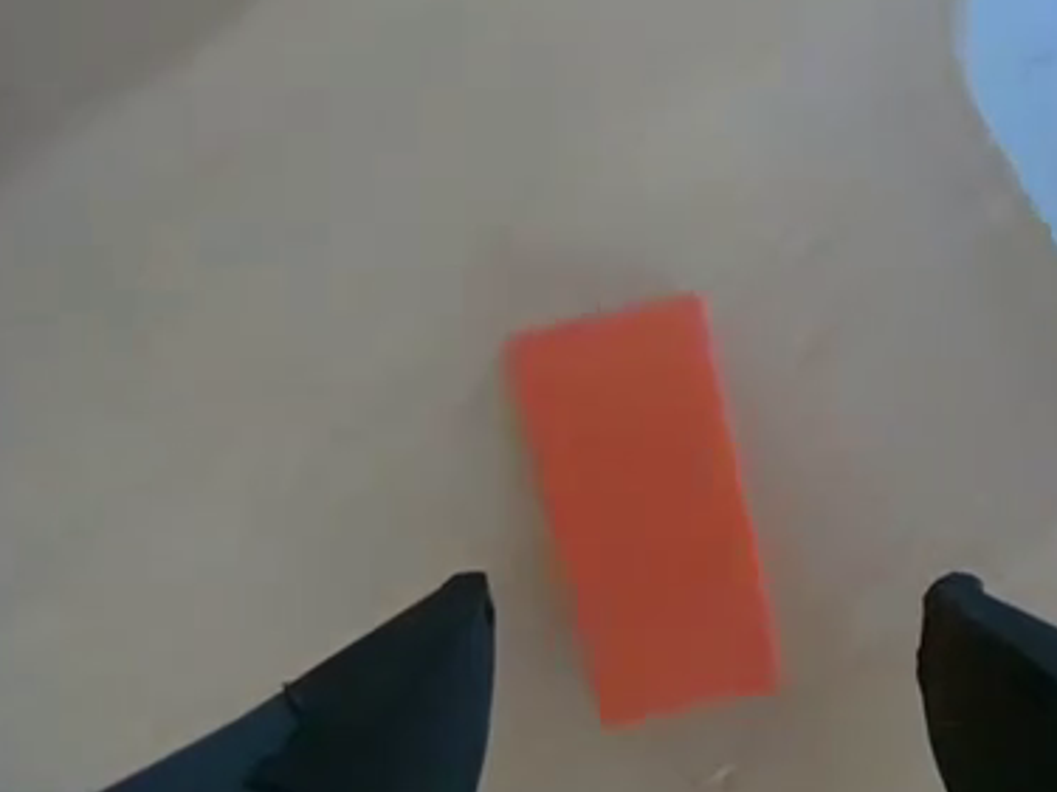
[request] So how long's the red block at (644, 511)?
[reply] 6.2 cm.
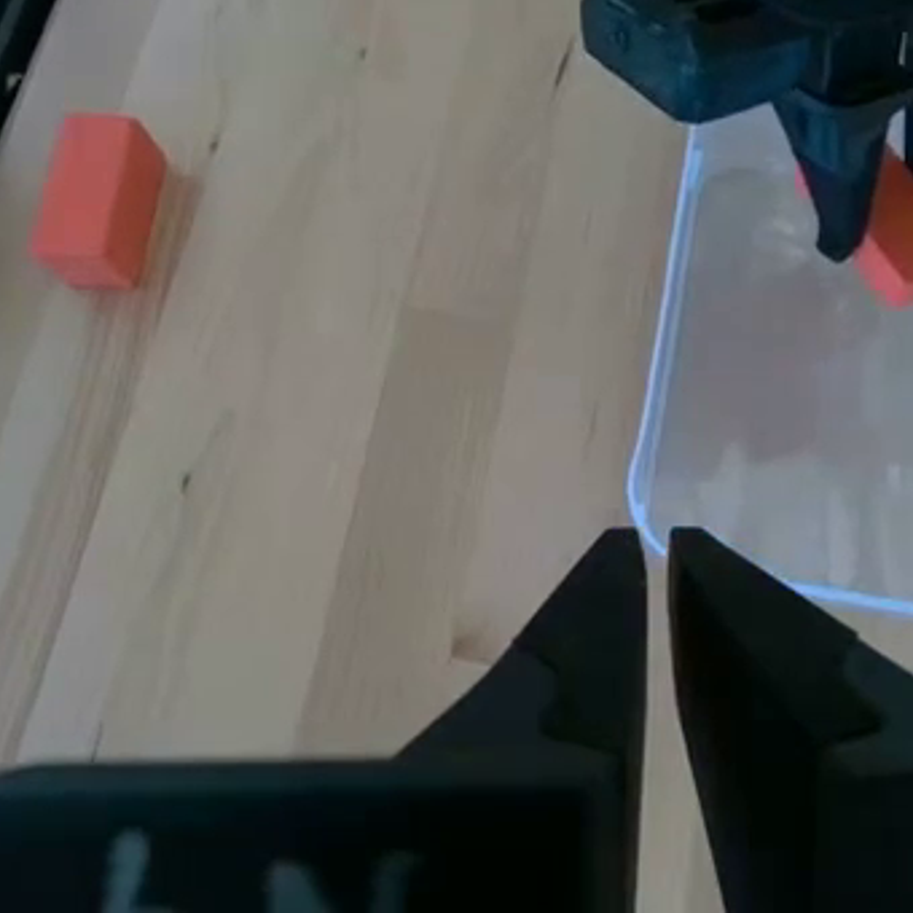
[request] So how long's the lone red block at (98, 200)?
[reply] 7.1 cm.
